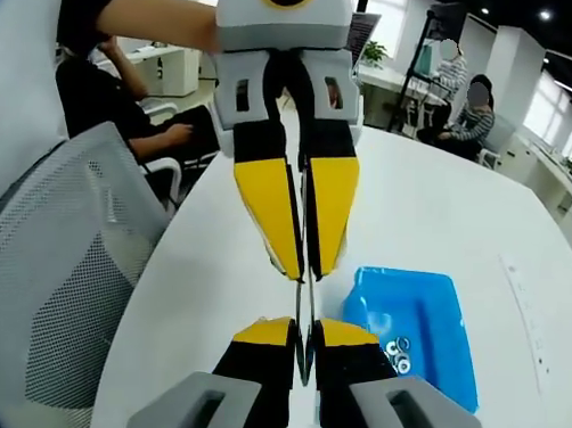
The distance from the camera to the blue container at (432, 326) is 22 cm.
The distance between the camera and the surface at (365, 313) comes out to 19 cm.
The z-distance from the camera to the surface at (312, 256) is 9 cm.
